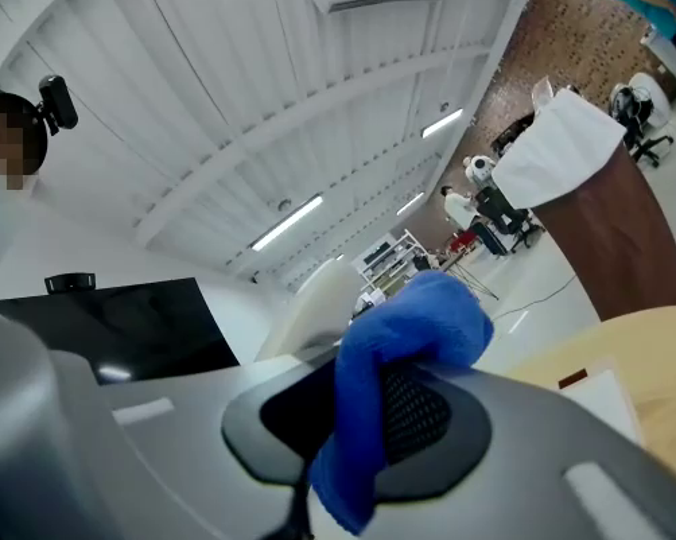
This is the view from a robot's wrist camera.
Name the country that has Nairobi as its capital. Nairobi is the capital of Kenya.
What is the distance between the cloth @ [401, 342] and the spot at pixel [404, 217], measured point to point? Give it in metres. 5.172
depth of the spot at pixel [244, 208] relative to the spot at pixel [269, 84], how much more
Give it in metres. 1.202
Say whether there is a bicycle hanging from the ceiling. No, there isn't one.
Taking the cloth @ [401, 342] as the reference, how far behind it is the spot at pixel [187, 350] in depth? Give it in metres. 0.736
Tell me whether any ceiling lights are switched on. Yes, several long ceiling lights are lit.
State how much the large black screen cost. The photo can't tell me that.
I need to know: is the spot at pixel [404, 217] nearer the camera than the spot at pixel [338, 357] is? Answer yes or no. no
